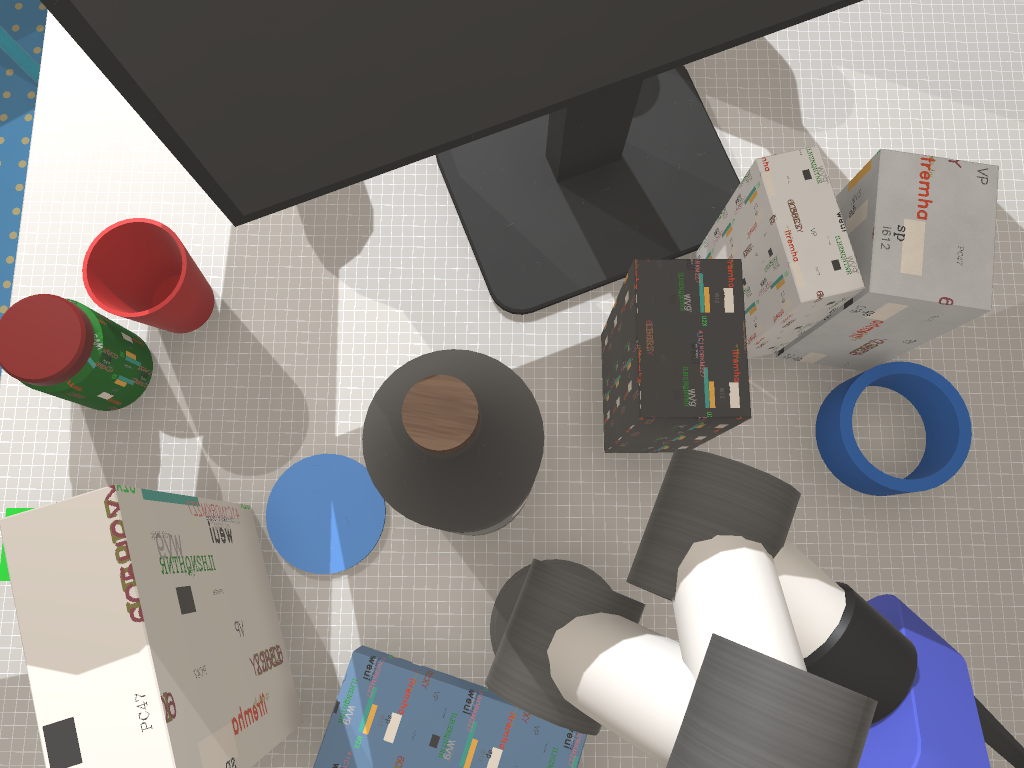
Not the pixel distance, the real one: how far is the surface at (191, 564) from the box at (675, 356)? 11.8 in.
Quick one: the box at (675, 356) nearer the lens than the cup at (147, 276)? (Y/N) Y.
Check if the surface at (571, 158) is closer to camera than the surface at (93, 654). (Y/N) N.
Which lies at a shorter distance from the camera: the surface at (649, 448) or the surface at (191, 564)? The surface at (191, 564).
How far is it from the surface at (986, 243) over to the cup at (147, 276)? 22.7 in.
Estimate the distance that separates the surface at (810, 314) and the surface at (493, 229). 10.0 in.
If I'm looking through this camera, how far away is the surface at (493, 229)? 25.9 in.
